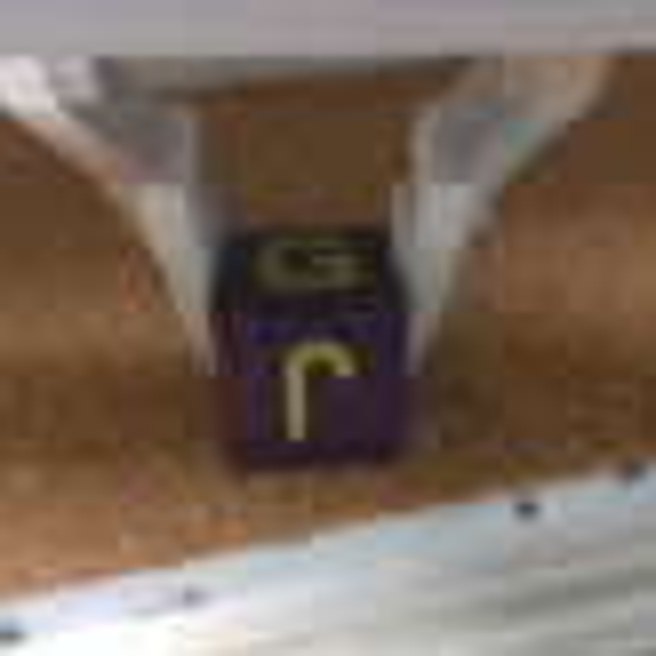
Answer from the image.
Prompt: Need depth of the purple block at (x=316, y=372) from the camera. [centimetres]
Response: 16.1 cm.

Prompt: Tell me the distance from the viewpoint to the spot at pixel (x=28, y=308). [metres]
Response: 0.226 m.

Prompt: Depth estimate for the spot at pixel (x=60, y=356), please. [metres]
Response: 0.203 m.

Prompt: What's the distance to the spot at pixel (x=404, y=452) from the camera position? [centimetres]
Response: 16.6 cm.

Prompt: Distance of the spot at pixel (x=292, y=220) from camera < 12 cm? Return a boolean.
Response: False

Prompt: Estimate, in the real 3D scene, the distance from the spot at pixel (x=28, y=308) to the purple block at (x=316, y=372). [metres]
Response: 0.101 m.

